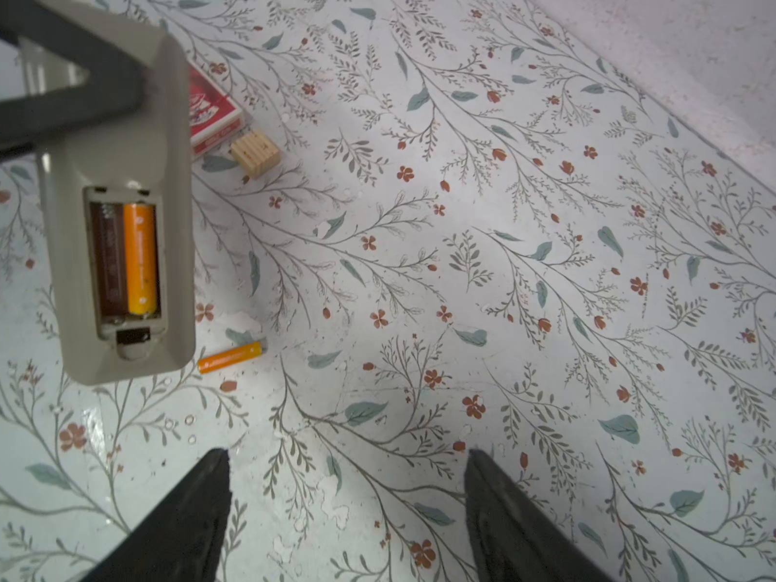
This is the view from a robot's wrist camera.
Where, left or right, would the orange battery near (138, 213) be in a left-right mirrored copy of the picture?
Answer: right
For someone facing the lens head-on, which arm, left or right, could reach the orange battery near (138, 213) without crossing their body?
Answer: right
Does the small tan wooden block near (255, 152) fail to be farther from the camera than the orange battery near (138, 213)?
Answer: no
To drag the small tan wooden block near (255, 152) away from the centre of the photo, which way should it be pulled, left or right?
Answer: left
